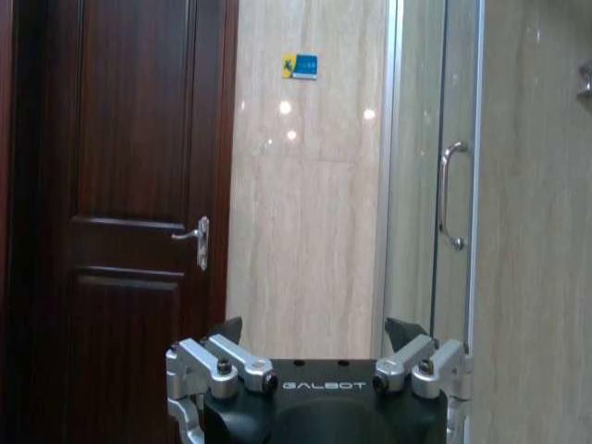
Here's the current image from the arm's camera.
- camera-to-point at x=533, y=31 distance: 104.8 cm
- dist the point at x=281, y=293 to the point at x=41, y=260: 92.8 cm
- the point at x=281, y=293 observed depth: 105.0 cm
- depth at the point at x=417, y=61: 99.1 cm
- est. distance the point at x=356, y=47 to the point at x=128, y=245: 100.1 cm
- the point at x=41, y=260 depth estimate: 113.7 cm
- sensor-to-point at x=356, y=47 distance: 103.0 cm
